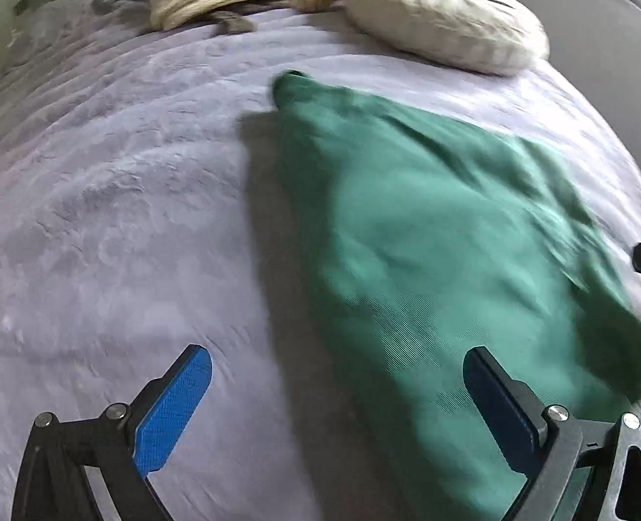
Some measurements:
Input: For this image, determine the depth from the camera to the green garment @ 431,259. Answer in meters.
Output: 0.161
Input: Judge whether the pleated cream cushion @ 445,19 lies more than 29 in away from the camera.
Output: no
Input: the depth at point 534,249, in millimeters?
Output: 179
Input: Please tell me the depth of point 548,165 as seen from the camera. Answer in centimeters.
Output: 21.4
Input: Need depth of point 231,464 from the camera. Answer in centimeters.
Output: 14.1
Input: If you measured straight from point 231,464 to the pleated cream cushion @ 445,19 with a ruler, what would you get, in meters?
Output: 0.545
